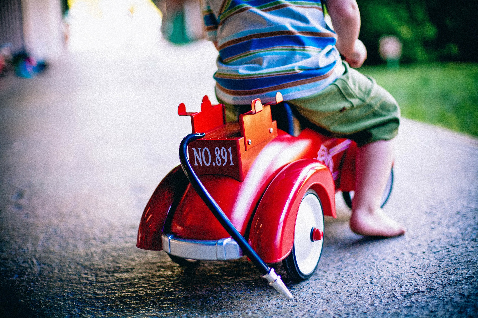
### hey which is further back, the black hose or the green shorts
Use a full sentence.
Checking the black hose against the green shorts, the farther from the camera turns out to be the green shorts.

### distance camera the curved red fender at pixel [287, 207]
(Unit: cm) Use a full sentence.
The camera sees the curved red fender at pixel [287, 207] at a depth of 108.3 cm.

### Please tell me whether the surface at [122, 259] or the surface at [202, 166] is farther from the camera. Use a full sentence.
Between the surface at [122, 259] and the surface at [202, 166], the more distant from the lens is the surface at [122, 259].

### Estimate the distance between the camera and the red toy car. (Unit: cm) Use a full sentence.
The distance between the lens and the red toy car is 111.0 cm.

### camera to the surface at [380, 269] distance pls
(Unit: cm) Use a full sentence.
In camera coordinates, the surface at [380, 269] has a depth of 122.0 cm.

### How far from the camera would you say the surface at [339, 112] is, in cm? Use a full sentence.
The image puts the surface at [339, 112] at a depth of 124.0 cm.

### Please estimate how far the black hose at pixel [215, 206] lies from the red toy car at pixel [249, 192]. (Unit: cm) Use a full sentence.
The actual distance between the black hose at pixel [215, 206] and the red toy car at pixel [249, 192] is close to 10.4 cm.

